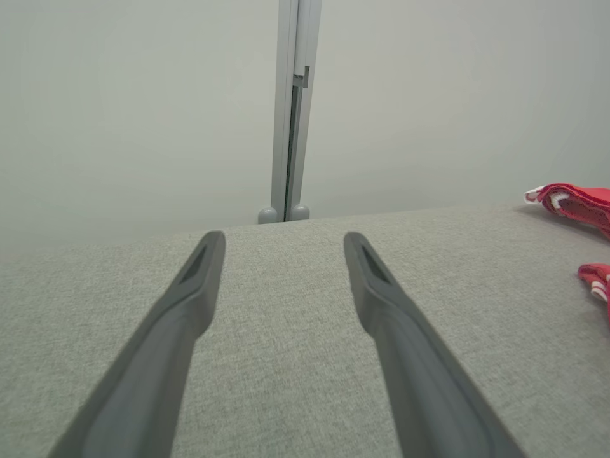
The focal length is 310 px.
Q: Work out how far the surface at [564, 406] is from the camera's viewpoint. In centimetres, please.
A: 16.3 centimetres
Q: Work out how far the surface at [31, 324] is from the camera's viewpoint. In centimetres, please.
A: 18.5 centimetres
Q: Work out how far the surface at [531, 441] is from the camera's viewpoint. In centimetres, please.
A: 14.6 centimetres
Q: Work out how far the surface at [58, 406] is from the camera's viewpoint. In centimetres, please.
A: 14.1 centimetres
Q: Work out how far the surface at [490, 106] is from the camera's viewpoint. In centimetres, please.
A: 68.7 centimetres
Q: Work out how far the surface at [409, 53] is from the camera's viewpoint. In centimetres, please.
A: 56.9 centimetres
